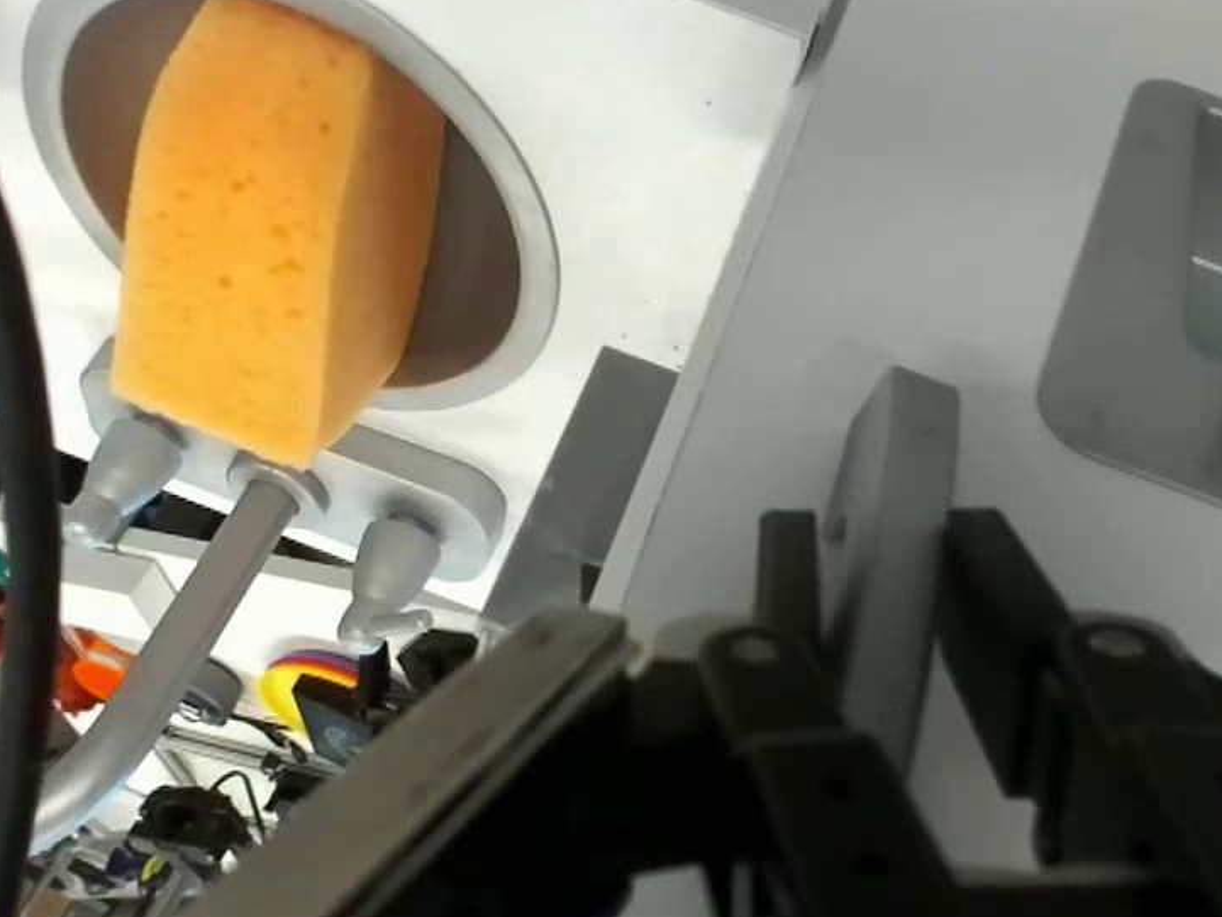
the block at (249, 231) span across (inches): 3
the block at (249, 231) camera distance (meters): 0.31
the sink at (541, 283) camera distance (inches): 14
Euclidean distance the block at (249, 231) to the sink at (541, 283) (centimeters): 8
